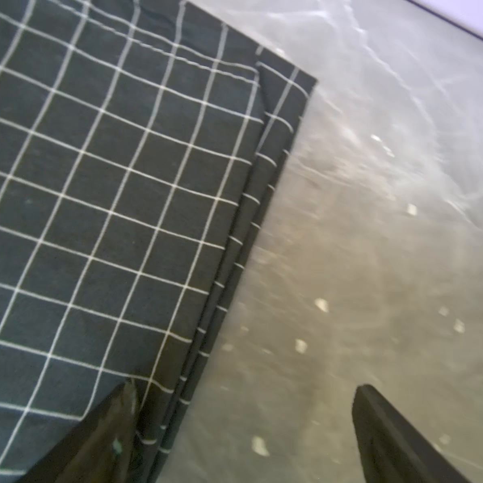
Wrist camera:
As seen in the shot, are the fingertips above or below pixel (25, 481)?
Above
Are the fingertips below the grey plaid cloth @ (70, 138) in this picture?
Yes
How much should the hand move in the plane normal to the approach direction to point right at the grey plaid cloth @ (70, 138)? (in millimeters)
63 to the left / 75 up
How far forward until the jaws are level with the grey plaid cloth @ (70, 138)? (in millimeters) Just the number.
43
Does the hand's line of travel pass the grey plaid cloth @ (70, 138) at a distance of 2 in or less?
No
